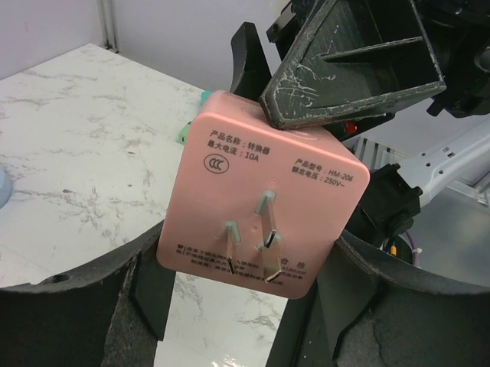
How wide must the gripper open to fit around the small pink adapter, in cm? 6.0
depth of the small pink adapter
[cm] 9.8
